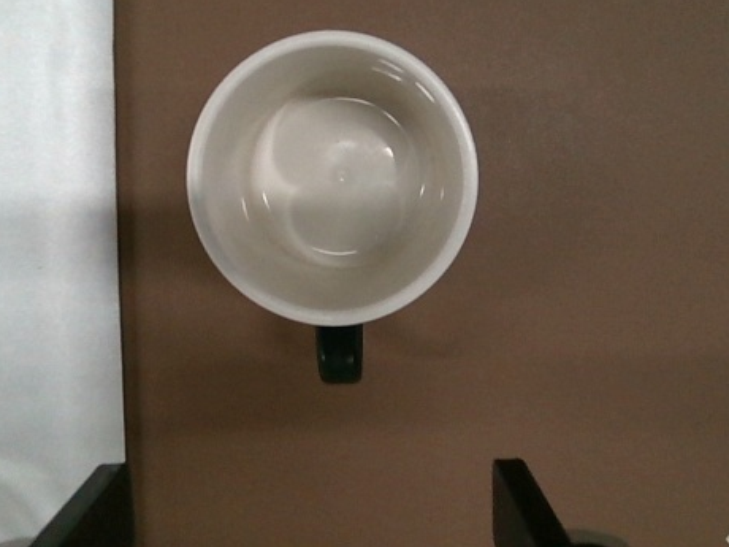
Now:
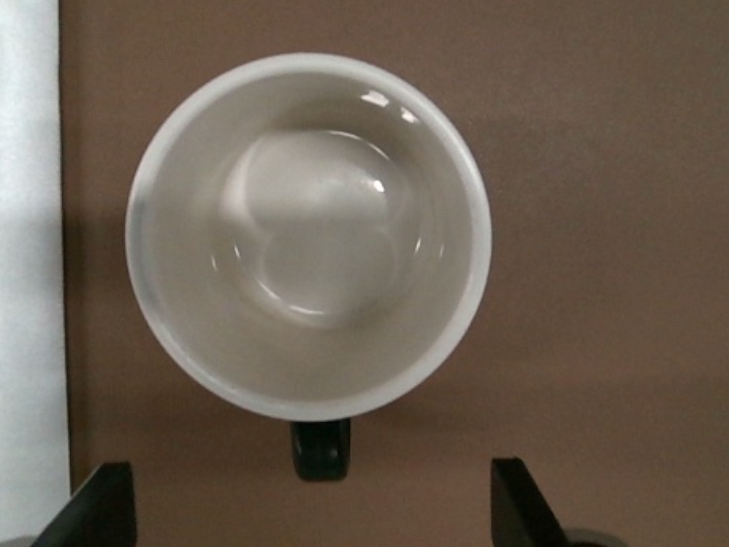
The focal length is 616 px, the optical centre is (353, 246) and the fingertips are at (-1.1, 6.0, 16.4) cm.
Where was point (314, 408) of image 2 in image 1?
[334, 316]
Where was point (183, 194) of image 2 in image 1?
[223, 153]
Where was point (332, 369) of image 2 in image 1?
[347, 292]
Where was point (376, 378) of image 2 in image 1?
[384, 294]
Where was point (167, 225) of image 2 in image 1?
[211, 180]
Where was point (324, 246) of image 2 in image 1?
[340, 196]
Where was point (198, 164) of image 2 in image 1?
[236, 128]
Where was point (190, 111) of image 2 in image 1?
[232, 84]
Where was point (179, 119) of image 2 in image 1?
[223, 91]
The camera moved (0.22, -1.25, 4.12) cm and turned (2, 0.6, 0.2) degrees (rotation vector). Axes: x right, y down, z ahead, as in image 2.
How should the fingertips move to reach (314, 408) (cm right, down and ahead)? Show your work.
Same point in image 1: (334, 316)
Lens distortion: small
Without the rotation = (334, 316) rotated by (-2, -0.6, -0.2) degrees = (328, 338)
Shift in y = 338 - 408 = -70 px
Pixels from centre = 338 - 246 = 92 px
Depth = (focal length · move down - pixels from centre · move ahead) / shift = (616 · (-1.25) - 92 · 4.12) / (-70) = (-770 - 379.04) / (-70) = -1149.04 / (-70) = 16.4 cm
Right of the camera = (x - centre x) · depth / focal length = (314 - 353) · 16.4 / 616 = -1.0 cm
Down from the camera = (y - centre y) · depth / focal length = (408 - 246) · 16.4 / 616 = 4.3 cm
From the fingertips = (right, down, depth) - fingertips = (-1.0, 4.3, 16.4) - (-1.1, 6.0, 16.4) = (0.1, -1.7, 0.0) cm
Between the fingers? maybe
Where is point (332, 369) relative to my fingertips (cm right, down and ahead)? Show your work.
Same point in image 1: (347, 292)
Lens distortion: small
Without the rotation = (347, 292) rotated by (-2, -0.6, -0.2) degrees = (341, 314)
Shift in y = 314 - 369 = -55 px
Pixels from centre = 314 - 246 = 68 px
Depth = (focal length · move down - pixels from centre · move ahead) / shift = (616 · (-1.25) - 68 · 4.12) / (-55) = (-770 - 280.16) / (-55) = -1050.16 / (-55) = 19.1 cm
Right of the camera = (x - centre x) · depth / focal length = (332 - 353) · 19.1 / 616 = -0.7 cm
Down from the camera = (y - centre y) · depth / focal length = (369 - 246) · 19.1 / 616 = 3.8 cm
From the fingertips = (right, down, depth) - fingertips = (-0.7, 3.8, 19.1) - (-1.1, 6.0, 16.4) = (0.4, -2.2, 2.7) cm
Between the fingers? no
